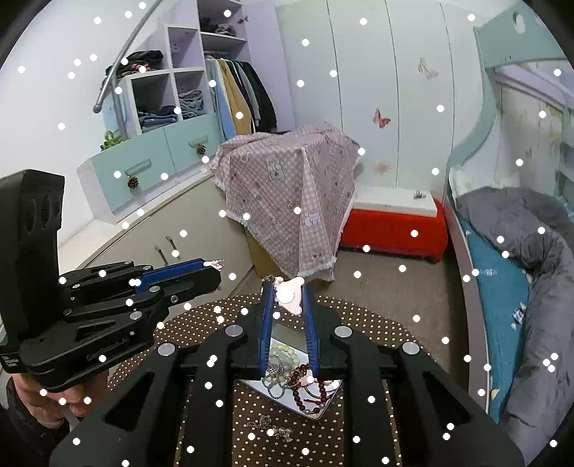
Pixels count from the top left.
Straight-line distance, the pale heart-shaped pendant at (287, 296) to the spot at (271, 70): 63.1 inches.
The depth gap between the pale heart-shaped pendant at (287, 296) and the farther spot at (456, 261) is 43.1 inches.
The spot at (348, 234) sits 55.4 inches from the camera.
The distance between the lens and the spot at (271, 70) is 48.1 inches.
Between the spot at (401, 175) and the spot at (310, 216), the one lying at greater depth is the spot at (401, 175).
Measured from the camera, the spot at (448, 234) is 46.0 inches away.
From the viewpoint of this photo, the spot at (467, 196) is 37.1 inches away.
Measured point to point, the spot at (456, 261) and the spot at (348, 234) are 32.9 inches apart.
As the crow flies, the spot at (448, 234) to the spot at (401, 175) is 20.5 inches.
